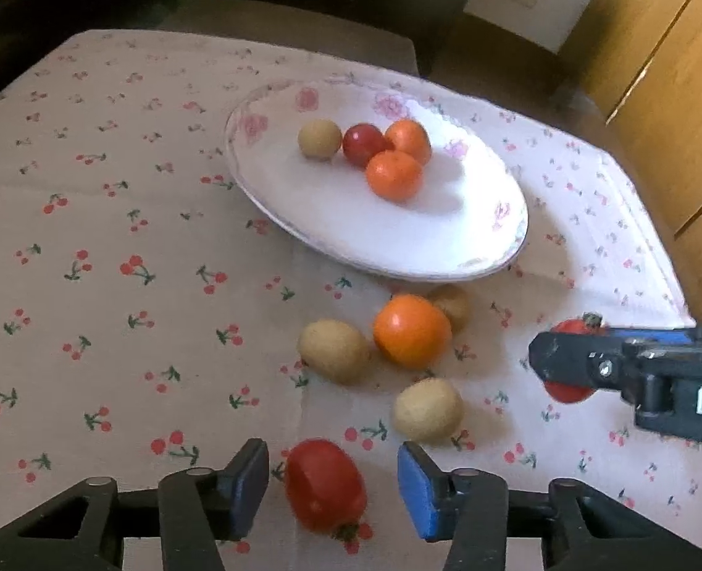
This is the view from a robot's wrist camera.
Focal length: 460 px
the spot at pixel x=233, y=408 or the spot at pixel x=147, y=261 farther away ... spot at pixel x=147, y=261
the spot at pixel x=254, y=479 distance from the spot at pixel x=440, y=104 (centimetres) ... 37.1
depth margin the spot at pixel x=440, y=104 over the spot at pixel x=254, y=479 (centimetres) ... 28.0
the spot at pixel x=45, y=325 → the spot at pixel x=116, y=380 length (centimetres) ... 4.5
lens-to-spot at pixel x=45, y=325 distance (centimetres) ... 17.2
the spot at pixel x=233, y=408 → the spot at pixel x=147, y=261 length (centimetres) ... 8.6
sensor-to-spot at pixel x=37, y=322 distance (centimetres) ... 17.1
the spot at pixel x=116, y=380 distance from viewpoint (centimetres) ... 17.0
